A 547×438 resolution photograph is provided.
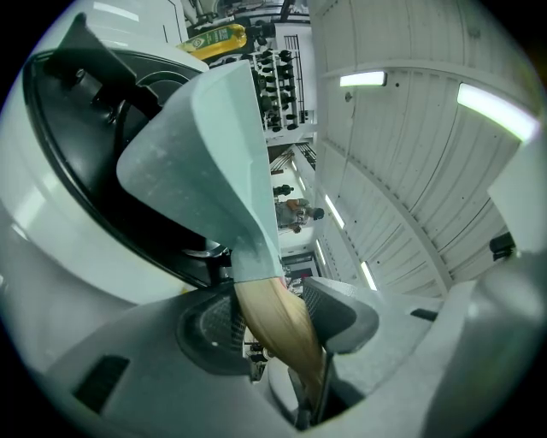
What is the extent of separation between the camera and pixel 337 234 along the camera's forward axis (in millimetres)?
3972

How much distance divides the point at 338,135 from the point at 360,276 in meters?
3.743

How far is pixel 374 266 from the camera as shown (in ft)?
7.688

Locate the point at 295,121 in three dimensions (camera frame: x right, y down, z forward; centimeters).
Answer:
(49.1, -231.7, 270.1)

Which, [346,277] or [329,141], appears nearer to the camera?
[329,141]

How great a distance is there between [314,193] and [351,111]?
9.500 ft

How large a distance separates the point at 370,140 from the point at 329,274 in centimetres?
447.6

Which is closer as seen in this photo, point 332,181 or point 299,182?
point 332,181

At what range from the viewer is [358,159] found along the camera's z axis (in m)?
2.349

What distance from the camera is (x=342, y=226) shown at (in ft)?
9.921

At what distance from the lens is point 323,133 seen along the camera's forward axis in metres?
3.336

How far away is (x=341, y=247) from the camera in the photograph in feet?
12.667

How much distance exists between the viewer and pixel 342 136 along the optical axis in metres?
2.657

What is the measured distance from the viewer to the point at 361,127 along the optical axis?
6.317 ft

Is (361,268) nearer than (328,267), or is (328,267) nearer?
(361,268)

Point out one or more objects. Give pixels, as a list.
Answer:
- handle (279, 321)
- pan (197, 146)

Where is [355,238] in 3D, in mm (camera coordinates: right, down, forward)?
(2109, 546, 3029)

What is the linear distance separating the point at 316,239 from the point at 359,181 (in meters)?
2.959
